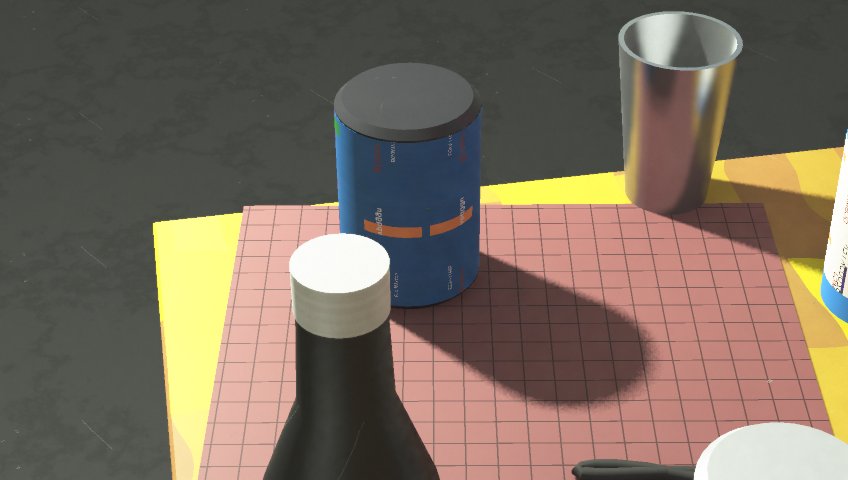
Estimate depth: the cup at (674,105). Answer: 847 millimetres
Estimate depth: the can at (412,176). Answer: 776 millimetres
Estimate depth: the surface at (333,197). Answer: 2212 millimetres
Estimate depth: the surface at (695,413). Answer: 761 millimetres
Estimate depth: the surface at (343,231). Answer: 824 millimetres
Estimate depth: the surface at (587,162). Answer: 2279 millimetres
